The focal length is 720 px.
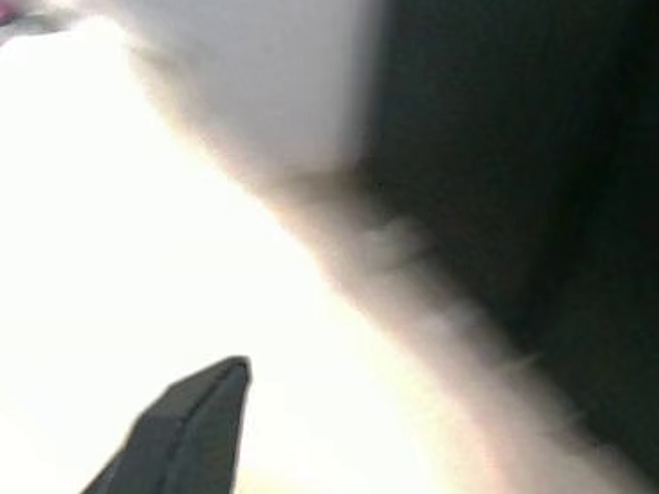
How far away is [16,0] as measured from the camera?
13.59 inches

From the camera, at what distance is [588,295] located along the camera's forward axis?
0.83m

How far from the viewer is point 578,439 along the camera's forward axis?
0.84 metres

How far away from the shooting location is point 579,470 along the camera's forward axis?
0.82 m

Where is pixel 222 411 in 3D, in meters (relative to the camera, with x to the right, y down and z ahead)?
(-0.014, 0.022, 0.096)

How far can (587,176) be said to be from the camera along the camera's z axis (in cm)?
81.6

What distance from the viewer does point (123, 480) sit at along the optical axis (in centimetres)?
7.5

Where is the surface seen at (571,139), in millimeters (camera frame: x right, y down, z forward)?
(283, -126, 826)

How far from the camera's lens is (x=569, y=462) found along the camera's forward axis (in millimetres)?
822

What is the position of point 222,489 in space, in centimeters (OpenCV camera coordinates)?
(-1.4, 3.2, 9.5)

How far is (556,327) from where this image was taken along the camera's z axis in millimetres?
870

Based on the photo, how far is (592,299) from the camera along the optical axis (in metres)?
0.82
